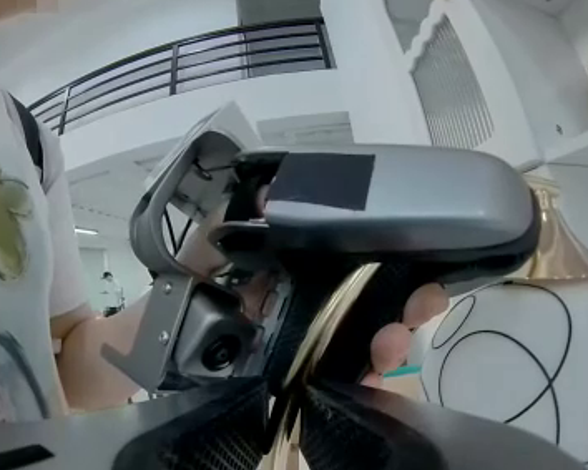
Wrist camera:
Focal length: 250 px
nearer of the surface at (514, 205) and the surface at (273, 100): The surface at (514, 205).
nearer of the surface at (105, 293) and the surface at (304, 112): The surface at (304, 112).
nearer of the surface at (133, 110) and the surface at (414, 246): The surface at (414, 246).
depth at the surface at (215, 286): 0.12 meters.
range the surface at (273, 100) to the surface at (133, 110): 1.36 meters.
